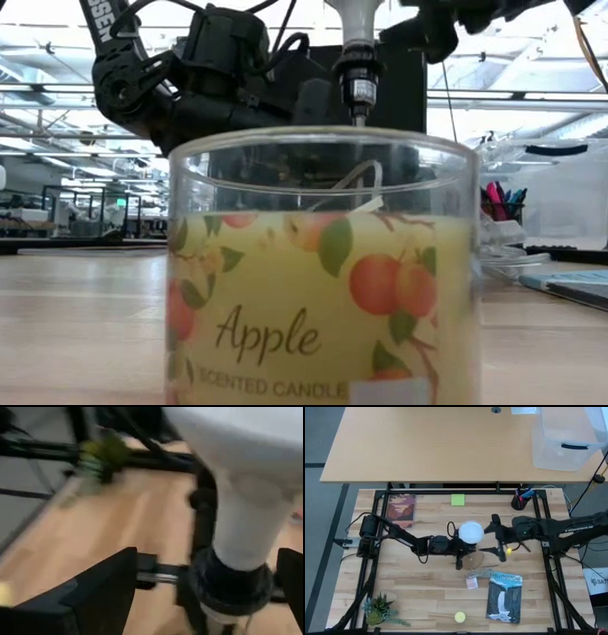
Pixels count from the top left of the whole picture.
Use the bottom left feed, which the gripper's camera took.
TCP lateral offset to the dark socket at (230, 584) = 1.8 centimetres right
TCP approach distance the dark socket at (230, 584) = 3.6 centimetres
